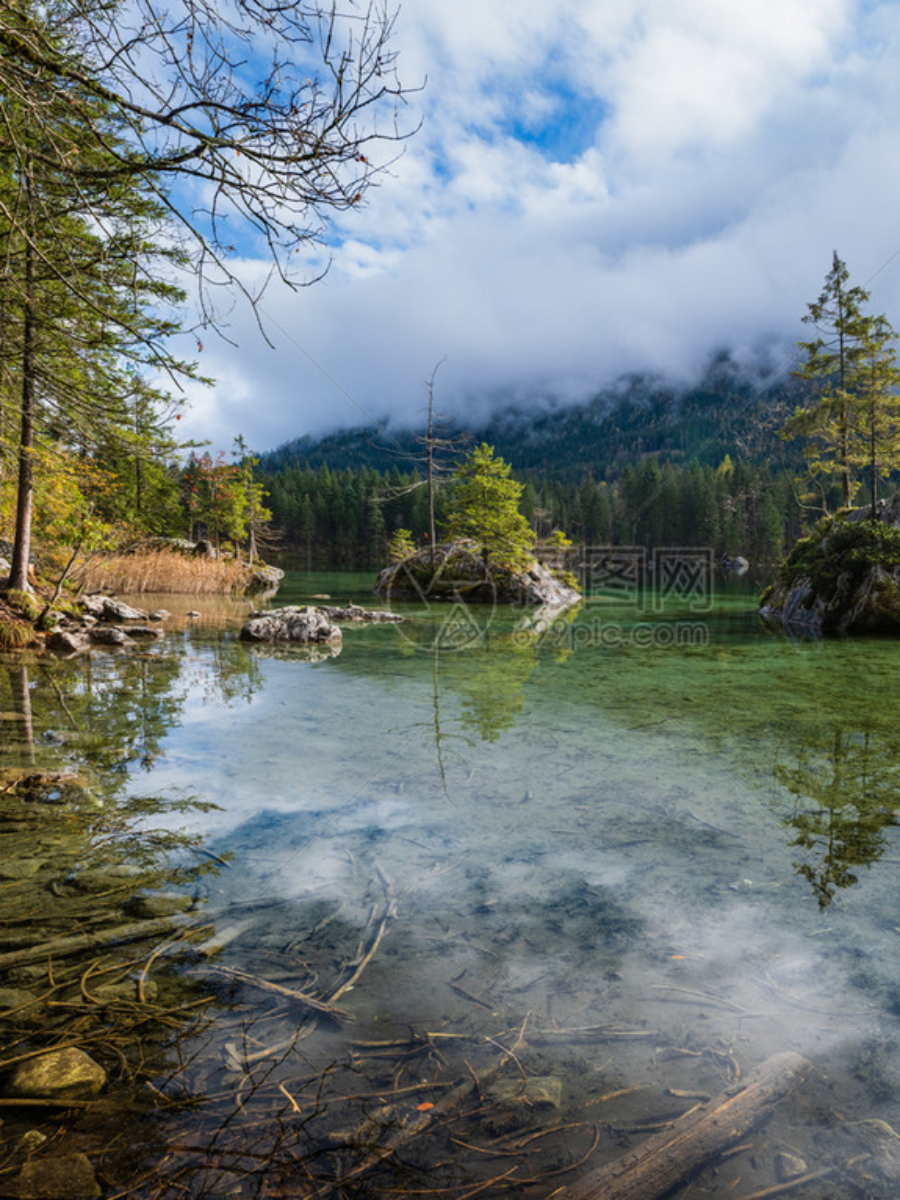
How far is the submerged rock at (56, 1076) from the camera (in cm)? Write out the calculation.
Opposite edges: (10, 1078), (106, 1077)
Physical size ~ 30.5 cm
Size in the image = sqrt((106 - 10)**2 + (1078 - 1077)**2) = 96 px
Focal length ~ 680 px
Depth = focal length * physical size / size in the image = 680 * 30.5 / 96 = 216.0 cm
